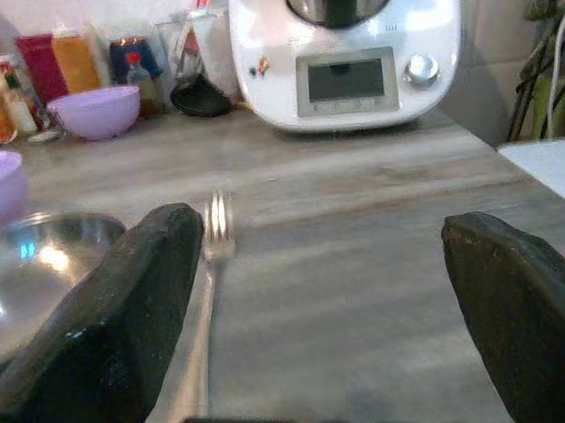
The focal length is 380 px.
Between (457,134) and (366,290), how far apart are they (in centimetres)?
29.9

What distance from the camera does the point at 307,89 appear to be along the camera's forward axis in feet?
1.51

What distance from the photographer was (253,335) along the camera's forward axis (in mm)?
205

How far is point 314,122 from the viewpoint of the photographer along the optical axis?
45.3cm

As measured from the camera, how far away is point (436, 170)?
14.12 inches

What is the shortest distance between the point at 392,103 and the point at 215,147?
0.23m

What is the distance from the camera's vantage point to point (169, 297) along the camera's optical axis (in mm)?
78

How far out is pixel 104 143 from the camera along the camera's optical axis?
587 millimetres

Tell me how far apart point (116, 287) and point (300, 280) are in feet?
0.60

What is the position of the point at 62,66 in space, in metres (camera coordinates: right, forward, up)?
(-0.376, 0.640, 0.247)

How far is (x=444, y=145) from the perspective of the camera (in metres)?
0.41

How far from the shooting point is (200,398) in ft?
0.57

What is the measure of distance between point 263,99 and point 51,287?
31.6 centimetres

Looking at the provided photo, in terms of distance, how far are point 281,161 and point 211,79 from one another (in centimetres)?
31.0

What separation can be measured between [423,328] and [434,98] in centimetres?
32.7

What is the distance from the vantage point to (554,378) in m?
0.06

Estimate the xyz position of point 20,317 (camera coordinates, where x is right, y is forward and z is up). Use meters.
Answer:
(-0.166, 0.239, -0.067)

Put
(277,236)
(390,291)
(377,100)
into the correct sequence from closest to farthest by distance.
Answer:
(390,291) < (277,236) < (377,100)

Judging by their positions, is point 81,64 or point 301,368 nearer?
point 301,368

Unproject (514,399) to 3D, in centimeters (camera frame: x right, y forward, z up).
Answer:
(4.5, 7.2, -3.7)

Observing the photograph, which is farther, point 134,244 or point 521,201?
point 521,201

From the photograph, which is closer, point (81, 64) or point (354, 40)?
point (354, 40)

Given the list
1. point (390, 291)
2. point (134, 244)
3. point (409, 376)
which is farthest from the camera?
point (390, 291)
